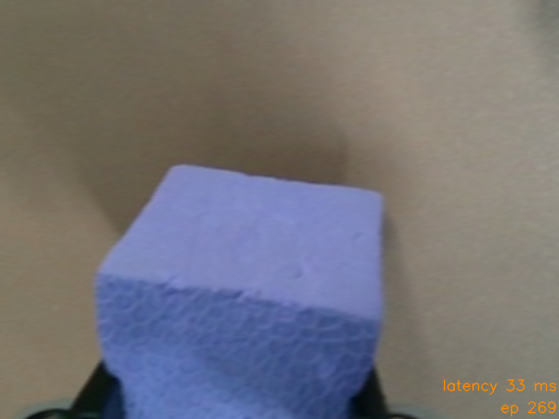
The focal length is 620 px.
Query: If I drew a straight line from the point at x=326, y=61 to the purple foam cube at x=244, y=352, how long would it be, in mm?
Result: 96 millimeters.
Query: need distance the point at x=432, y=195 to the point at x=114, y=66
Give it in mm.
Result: 109 millimeters.
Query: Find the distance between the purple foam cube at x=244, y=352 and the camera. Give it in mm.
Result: 124 millimeters.
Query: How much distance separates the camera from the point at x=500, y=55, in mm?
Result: 171 millimeters.
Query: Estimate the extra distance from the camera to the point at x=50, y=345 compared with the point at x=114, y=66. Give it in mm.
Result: 43 millimeters.
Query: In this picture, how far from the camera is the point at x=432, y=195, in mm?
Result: 188 millimeters.
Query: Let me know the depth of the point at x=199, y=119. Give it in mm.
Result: 199 millimeters.
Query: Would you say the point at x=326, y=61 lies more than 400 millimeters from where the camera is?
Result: No.
